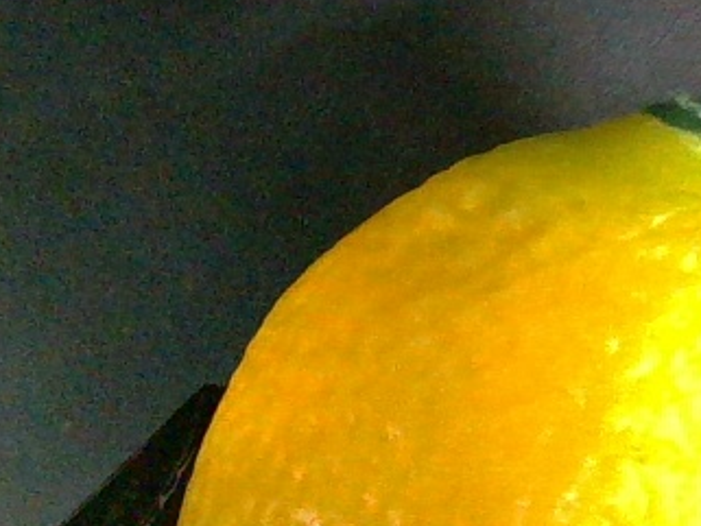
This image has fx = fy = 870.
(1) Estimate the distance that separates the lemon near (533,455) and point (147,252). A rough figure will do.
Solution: 0.09 metres
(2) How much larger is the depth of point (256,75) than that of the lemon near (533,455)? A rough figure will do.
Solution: 0.07 metres
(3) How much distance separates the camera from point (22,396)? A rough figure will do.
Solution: 0.14 metres
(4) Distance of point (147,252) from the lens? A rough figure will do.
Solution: 0.14 metres
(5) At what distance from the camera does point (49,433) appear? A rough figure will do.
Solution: 0.14 metres
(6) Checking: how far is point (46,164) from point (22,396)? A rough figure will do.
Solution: 0.04 metres
